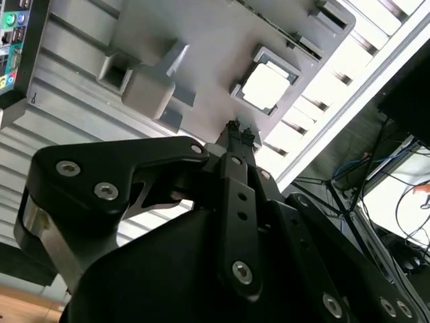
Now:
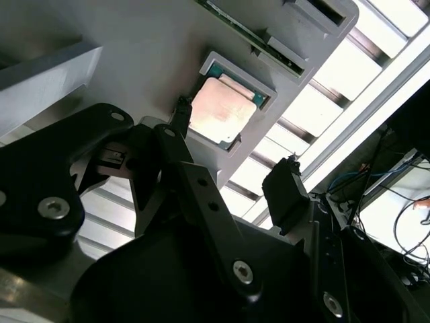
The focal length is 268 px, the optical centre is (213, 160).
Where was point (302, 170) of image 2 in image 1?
[317, 131]
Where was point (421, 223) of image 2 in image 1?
[421, 207]
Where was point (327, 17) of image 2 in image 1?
[336, 23]
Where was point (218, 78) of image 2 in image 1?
[265, 64]
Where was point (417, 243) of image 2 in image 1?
[417, 227]
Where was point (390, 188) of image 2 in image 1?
[391, 174]
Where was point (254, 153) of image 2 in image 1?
[284, 119]
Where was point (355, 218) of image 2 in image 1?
[359, 203]
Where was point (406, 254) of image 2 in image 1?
[408, 238]
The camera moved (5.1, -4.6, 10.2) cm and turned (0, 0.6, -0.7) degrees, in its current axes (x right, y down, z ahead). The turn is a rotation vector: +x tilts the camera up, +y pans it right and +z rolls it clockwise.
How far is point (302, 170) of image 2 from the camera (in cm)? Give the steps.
Match in image 1: (317, 131)
Lens distortion: small
With the camera's turn undone = (317, 131) rotated by (0, -0.6, 0.7) degrees = (314, 132)
Shift in y = 132 − 170 = -38 px
Pixels from centre = 132 − 160 = -28 px
Depth = (focal length × move down − pixels from centre × move ahead) ÷ shift = (268 × (-4.6) − (-28) × 10.2) ÷ (-38) = (-1232.8 − (-285.6)) ÷ (-38) = -947.2 ÷ (-38) = 24.9 cm
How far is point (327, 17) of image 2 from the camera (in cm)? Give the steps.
Match in image 1: (336, 23)
Lens distortion: small
With the camera's turn undone = (336, 23) rotated by (0, -0.6, 0.7) degrees = (334, 25)
Shift in y = 25 − 17 = 8 px, too small to triangulate
Depth ≈ 16.0 cm
